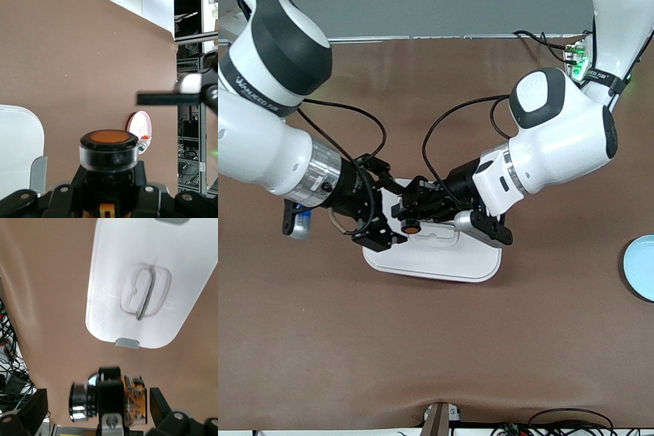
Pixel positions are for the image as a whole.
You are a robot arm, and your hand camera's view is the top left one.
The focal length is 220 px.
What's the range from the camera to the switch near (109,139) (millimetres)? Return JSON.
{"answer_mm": 129}
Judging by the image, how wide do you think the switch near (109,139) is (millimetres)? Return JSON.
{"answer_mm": 33}
